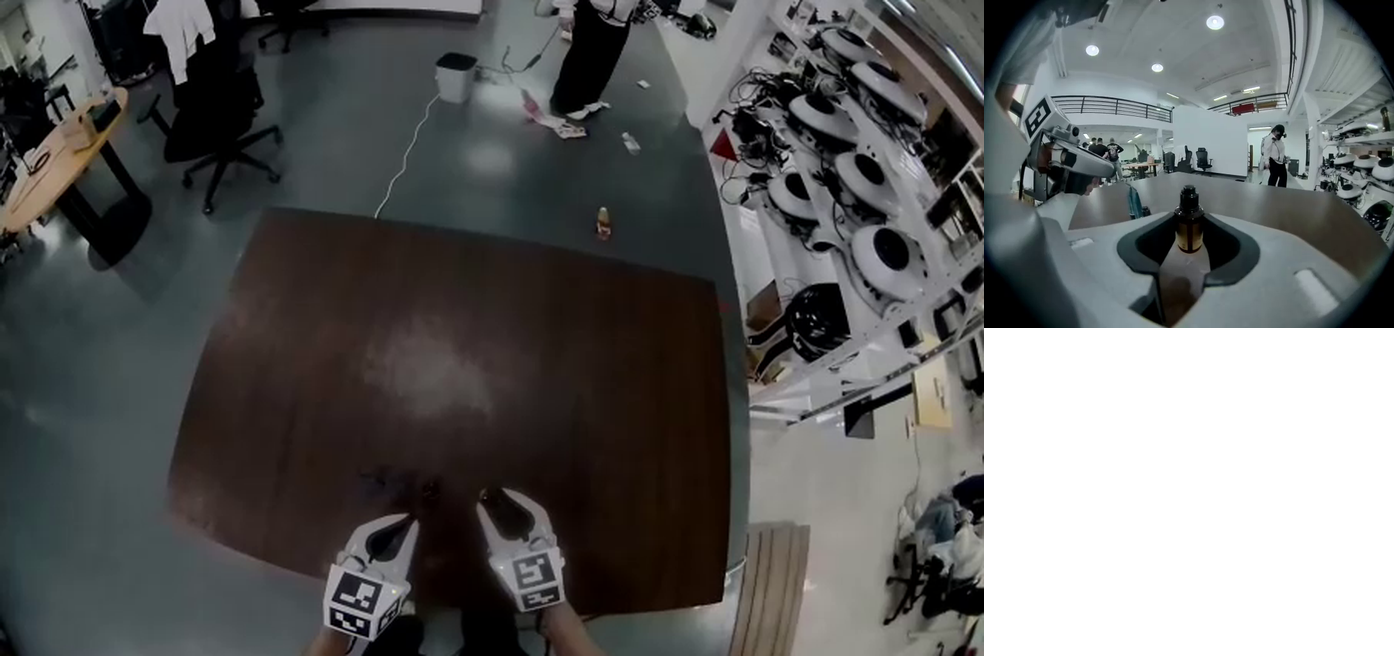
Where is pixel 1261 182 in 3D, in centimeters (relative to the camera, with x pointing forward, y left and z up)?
(263.0, -223.7, -49.4)

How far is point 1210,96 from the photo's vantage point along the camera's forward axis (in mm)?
6853

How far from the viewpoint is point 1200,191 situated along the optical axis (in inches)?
18.12

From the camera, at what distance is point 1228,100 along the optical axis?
21.818 ft

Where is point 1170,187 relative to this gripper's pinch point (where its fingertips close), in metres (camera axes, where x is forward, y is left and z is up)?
(0.415, 0.107, -0.066)

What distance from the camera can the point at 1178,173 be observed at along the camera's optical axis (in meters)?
0.88

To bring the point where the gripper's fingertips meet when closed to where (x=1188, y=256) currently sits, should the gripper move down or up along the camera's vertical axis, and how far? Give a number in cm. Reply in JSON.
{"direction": "down", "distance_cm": 11.4}

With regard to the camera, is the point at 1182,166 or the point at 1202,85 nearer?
the point at 1182,166

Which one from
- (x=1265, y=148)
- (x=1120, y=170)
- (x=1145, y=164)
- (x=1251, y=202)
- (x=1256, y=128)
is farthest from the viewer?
(x=1256, y=128)

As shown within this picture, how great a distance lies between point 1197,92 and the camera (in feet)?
20.68

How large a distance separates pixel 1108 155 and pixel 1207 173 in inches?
155.80

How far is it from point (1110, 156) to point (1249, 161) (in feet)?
19.40

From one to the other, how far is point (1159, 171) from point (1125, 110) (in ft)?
11.33

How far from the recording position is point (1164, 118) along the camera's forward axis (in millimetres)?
4987

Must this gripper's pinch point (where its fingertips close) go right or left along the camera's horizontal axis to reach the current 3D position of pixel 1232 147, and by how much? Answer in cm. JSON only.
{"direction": "right", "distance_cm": 154.8}

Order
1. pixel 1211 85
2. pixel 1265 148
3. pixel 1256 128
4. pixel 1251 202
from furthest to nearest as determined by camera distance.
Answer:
1. pixel 1211 85
2. pixel 1256 128
3. pixel 1265 148
4. pixel 1251 202

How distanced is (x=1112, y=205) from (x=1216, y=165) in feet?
12.34

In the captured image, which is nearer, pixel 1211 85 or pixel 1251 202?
pixel 1251 202

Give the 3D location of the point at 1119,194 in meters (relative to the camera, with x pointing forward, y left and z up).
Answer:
(0.412, 0.358, -0.140)

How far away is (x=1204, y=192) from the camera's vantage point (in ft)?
1.48

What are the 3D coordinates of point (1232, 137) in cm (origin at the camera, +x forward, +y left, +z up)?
(328.1, -153.7, 106.5)

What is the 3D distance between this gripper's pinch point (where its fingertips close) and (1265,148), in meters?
2.06

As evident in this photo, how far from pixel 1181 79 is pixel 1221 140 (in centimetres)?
501.7

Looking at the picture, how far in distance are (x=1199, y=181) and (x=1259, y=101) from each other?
5.61 m

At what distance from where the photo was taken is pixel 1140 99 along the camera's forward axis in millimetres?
4083

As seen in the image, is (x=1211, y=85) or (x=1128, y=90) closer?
(x=1128, y=90)

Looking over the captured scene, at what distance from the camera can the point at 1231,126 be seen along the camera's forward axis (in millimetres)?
3254
